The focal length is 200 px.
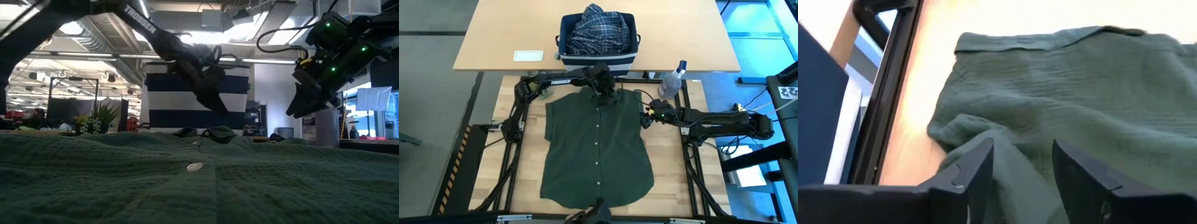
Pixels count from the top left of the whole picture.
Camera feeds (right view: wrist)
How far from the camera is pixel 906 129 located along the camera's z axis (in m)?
0.212

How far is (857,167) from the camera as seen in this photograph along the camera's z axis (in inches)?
7.07

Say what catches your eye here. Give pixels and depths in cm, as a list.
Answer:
- shirt (1003, 155): 17.6 cm

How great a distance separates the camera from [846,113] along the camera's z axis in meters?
0.176

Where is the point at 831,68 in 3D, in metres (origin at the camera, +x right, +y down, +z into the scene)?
(-0.137, -0.038, 0.163)

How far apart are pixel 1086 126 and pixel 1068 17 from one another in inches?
6.62

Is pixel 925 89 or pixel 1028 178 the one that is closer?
pixel 1028 178

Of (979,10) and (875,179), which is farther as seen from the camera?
(979,10)

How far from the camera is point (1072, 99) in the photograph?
8.60 inches

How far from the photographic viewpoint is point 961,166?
0.072 metres

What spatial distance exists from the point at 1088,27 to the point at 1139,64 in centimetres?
7.8

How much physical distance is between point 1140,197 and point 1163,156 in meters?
0.185

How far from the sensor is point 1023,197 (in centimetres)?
16.3

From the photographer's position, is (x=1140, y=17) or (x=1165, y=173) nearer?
(x=1165, y=173)

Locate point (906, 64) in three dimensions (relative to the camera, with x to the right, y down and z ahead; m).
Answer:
(-0.114, -0.061, 0.245)

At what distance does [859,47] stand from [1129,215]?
0.331m

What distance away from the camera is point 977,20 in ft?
0.920

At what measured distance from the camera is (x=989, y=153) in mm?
86
